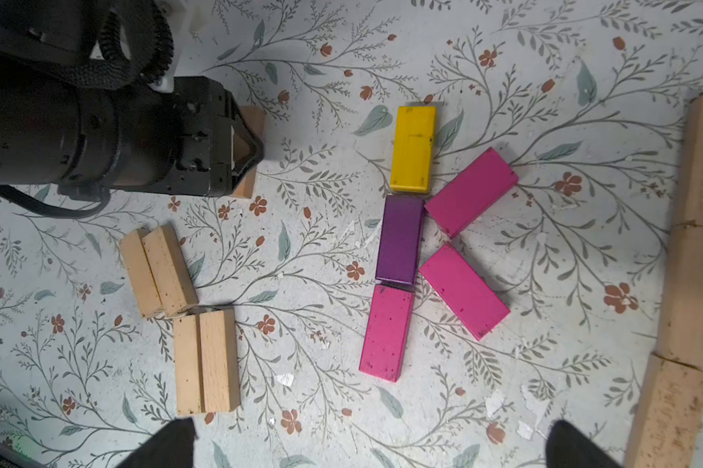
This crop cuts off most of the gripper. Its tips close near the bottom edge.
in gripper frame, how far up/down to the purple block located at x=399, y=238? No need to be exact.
The TCP, moving up or down in the gripper's own frame to center on the purple block located at x=399, y=238, needs to go 3 cm down.
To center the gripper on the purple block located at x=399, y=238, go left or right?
I'd say right.
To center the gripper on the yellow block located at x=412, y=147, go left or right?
I'd say right.
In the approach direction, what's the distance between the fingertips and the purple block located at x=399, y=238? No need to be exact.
Estimated 17 cm.
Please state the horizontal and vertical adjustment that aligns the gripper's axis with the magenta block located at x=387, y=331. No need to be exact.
It's 1 cm to the right and 8 cm down.
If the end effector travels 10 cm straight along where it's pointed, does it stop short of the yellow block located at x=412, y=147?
yes
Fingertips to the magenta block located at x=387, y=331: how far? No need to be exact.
roughly 16 cm
